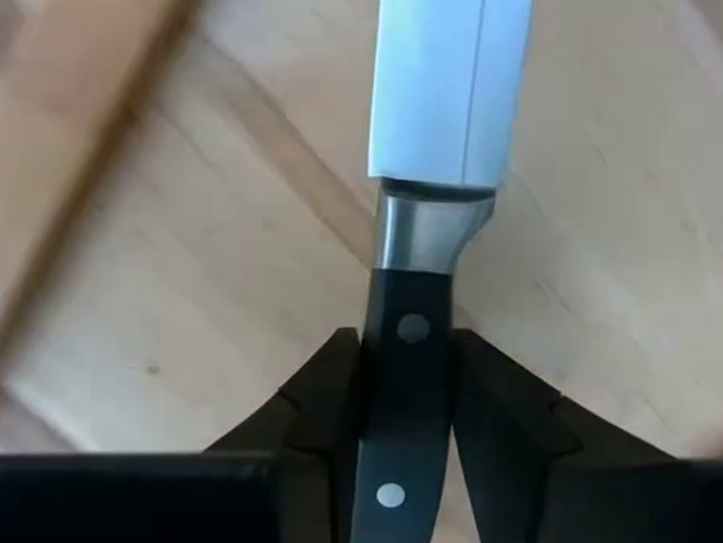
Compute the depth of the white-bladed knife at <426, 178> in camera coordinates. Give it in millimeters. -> 99 mm.
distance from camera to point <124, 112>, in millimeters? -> 112 mm.
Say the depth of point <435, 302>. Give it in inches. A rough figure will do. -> 4 in.
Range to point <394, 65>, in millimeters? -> 95 mm.
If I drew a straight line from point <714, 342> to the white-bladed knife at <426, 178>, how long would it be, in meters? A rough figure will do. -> 0.10 m.
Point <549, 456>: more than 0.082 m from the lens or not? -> No.
